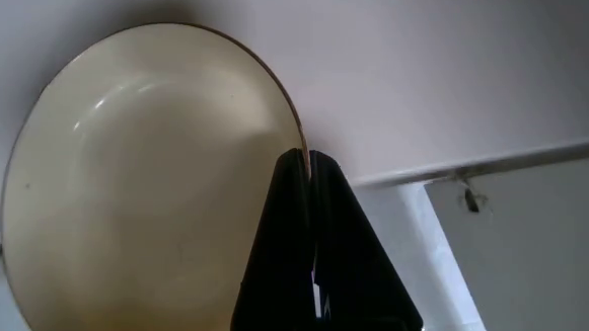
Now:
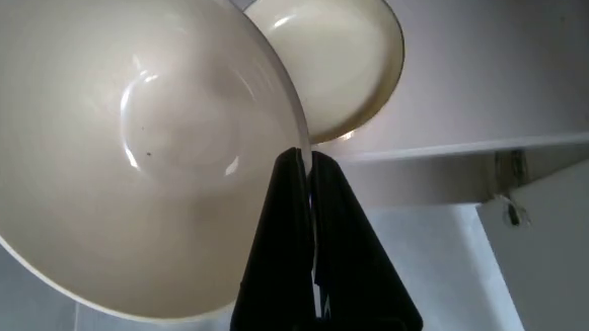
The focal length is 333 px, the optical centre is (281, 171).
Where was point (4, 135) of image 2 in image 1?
out of view
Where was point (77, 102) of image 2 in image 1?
out of view
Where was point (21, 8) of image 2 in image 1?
out of view
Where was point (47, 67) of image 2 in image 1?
out of view
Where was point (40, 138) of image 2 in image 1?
out of view
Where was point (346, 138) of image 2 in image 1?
hidden
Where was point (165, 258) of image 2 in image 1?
out of view
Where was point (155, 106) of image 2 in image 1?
out of view
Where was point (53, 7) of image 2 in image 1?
out of view
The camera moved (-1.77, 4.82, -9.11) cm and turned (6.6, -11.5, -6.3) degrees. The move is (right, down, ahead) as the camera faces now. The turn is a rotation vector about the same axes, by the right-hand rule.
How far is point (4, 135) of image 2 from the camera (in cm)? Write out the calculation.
Match in image 1: out of view, so can't triangulate
Estimated depth ≈ 15.8 cm
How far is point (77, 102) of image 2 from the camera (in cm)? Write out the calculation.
Match in image 1: out of view, so can't triangulate
Estimated depth ≈ 17.9 cm
